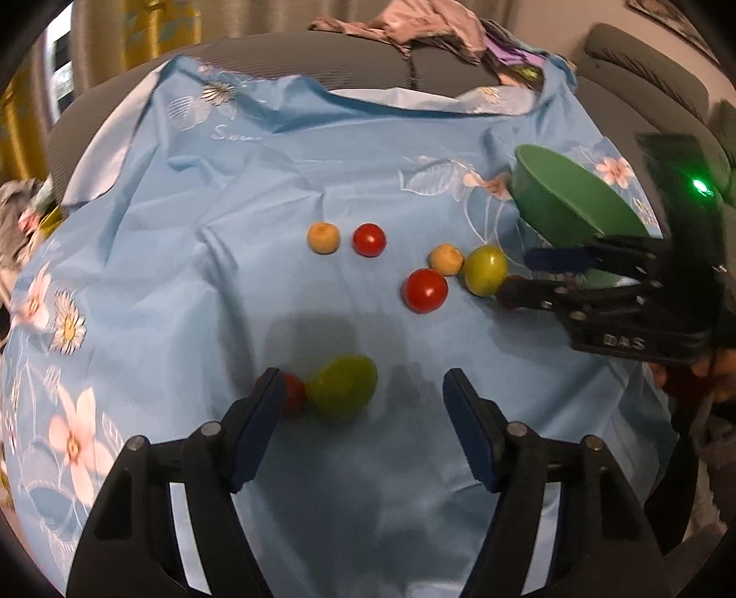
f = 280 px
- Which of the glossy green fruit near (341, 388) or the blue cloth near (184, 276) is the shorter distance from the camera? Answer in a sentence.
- Looking at the glossy green fruit near (341, 388) and the blue cloth near (184, 276), what sits nearer the lens is the glossy green fruit.
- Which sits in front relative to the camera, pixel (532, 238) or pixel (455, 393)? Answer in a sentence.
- When pixel (532, 238) and pixel (455, 393) are compared by distance to the camera, the closer is pixel (455, 393).
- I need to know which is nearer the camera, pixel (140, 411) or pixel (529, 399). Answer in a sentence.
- From the camera's viewpoint, the closer of pixel (140, 411) and pixel (529, 399) is pixel (140, 411).
